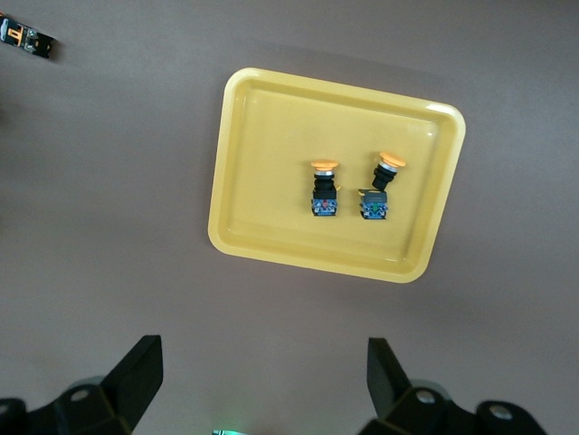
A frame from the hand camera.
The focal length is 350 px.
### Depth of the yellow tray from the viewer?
~20.4 inches

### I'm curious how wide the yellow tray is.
~13.1 inches

